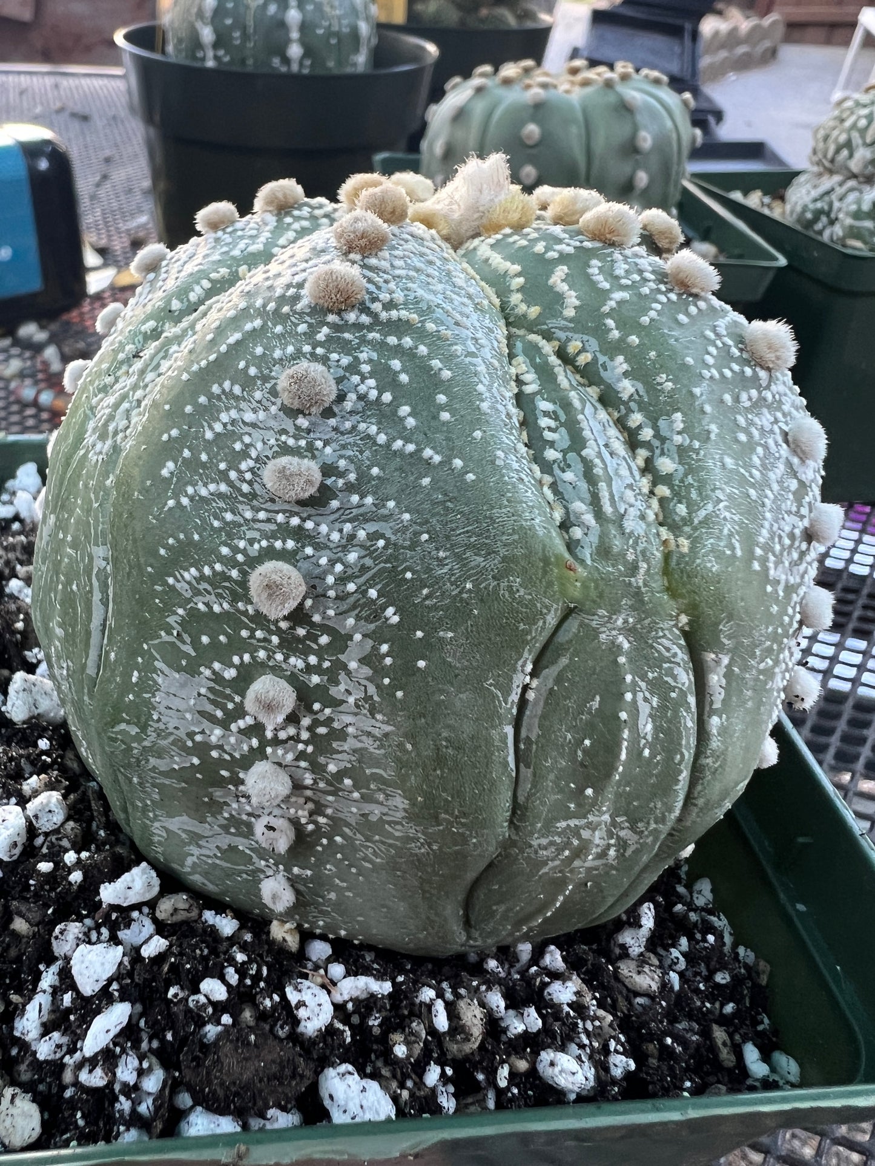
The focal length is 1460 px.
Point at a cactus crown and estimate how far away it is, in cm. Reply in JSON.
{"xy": [430, 560], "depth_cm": 18.7}
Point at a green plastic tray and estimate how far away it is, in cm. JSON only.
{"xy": [696, 223], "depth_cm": 36.9}
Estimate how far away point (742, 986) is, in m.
0.224
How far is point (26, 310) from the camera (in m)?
0.398
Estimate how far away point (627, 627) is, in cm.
19.1
